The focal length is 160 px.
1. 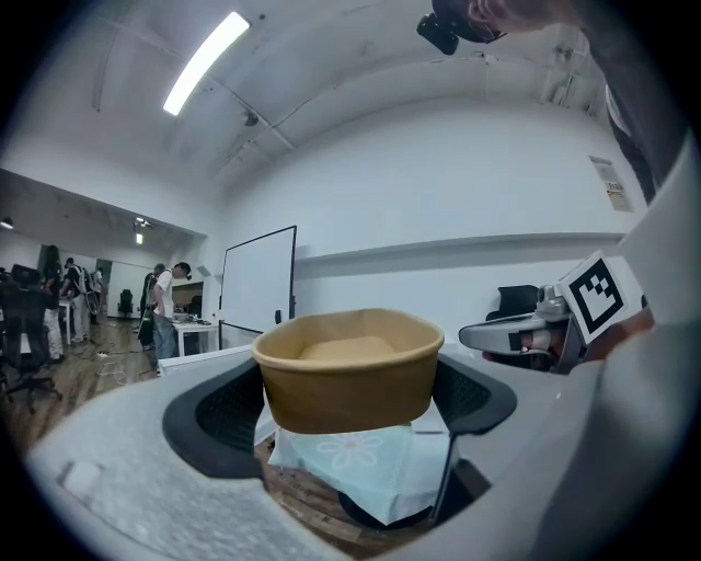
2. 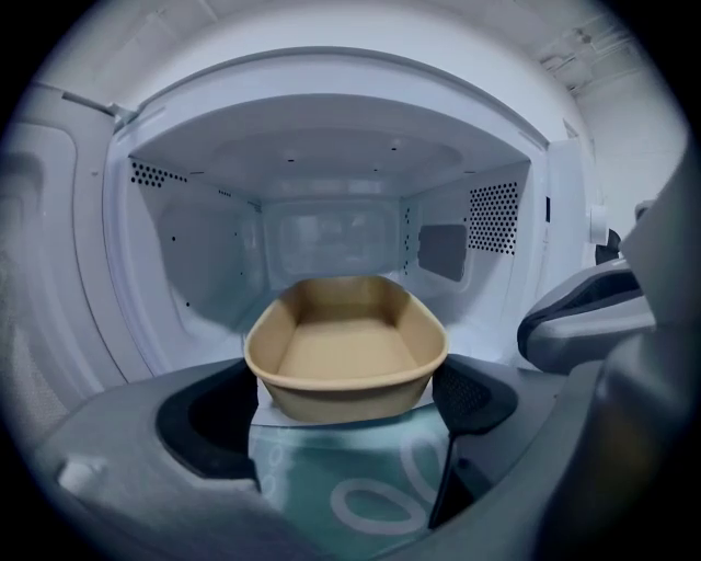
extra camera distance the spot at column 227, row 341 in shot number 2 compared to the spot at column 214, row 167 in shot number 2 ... 6.2 cm
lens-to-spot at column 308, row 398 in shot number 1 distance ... 5.7 cm
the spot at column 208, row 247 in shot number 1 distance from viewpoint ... 227.0 cm
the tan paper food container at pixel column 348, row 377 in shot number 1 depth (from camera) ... 5.6 cm
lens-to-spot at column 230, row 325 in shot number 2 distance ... 18.9 cm
